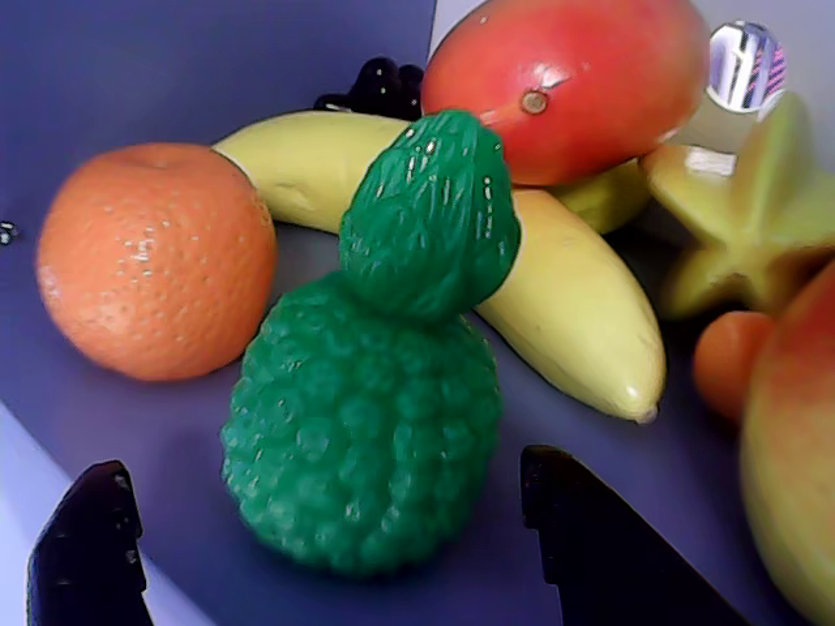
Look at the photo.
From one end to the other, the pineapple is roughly three inches.
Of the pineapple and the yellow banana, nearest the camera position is the pineapple.
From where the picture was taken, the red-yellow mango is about seven inches away.
